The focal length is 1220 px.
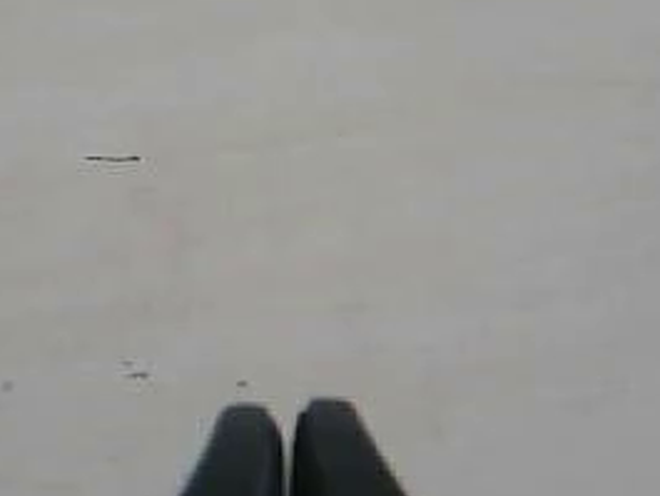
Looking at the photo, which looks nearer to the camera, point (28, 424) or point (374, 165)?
point (28, 424)

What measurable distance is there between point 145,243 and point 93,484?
105 mm

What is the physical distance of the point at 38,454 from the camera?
355 millimetres

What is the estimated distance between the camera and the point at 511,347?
1.156 ft

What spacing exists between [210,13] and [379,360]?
0.797 feet

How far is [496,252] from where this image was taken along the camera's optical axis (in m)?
0.383

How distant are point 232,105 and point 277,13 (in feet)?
0.240

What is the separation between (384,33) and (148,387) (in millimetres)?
201

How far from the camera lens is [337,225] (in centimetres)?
40.9

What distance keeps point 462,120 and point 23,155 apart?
0.175 m

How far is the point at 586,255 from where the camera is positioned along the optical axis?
376 mm

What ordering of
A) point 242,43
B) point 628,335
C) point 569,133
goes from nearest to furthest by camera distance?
point 628,335, point 569,133, point 242,43

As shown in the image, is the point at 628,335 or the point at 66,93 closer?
the point at 628,335

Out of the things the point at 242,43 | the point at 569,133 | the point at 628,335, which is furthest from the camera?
the point at 242,43

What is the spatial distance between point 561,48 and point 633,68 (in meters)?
0.032

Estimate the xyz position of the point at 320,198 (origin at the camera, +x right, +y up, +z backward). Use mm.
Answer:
(-3, 17, -423)

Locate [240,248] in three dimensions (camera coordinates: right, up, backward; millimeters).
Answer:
(-30, 0, -409)

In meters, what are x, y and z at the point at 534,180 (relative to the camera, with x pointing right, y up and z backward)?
(0.068, 0.022, -0.408)

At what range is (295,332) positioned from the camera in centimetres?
37.3

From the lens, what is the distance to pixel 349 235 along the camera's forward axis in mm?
403

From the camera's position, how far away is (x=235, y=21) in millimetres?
535

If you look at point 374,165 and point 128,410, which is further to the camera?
point 374,165

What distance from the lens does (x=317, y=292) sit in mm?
385
